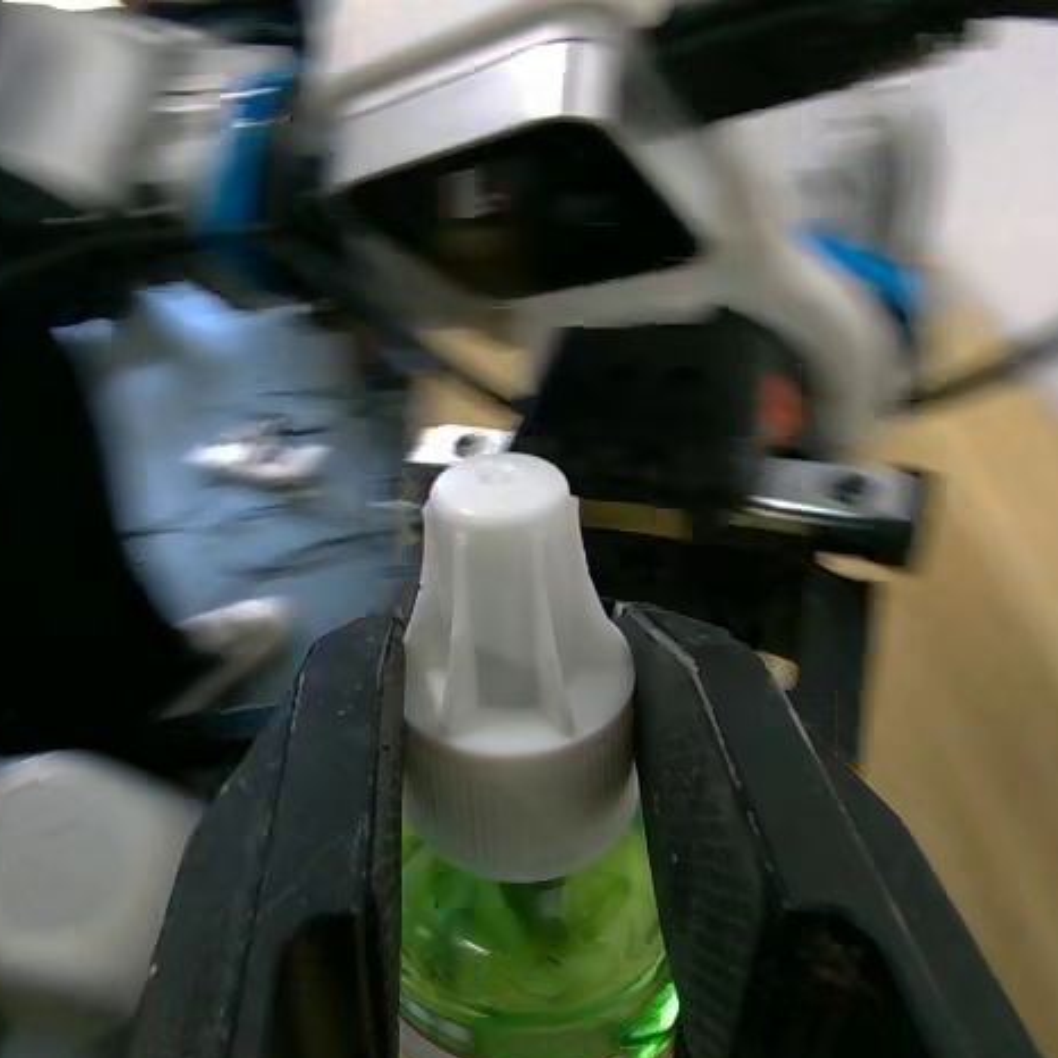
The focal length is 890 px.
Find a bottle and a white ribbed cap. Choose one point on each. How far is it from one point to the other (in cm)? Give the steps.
Bottle: at (536, 975), depth ≈ 9.8 cm
White ribbed cap: at (521, 675), depth ≈ 8.4 cm
Gap across the image ≈ 3.6 cm
Depth gap = 9.8 - 8.4 = 1.4 cm
Distance = sqrt(gap across the image^2 + depth gap^2) = sqrt(3.6^2 + 1.4^2) = 3.9 cm
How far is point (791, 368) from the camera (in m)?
0.137
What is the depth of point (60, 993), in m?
0.322
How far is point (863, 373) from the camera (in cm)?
13.6
